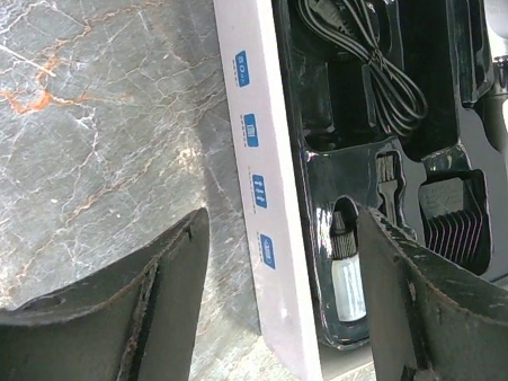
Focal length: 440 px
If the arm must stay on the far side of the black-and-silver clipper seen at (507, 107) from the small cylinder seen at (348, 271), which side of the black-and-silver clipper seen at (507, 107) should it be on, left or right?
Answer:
right
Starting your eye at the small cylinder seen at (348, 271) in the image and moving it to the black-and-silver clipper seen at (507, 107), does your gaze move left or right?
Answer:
right
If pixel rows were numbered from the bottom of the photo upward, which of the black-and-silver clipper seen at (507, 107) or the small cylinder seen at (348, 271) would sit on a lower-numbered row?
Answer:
the small cylinder
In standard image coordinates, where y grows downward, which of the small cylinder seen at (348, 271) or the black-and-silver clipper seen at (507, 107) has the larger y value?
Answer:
the small cylinder
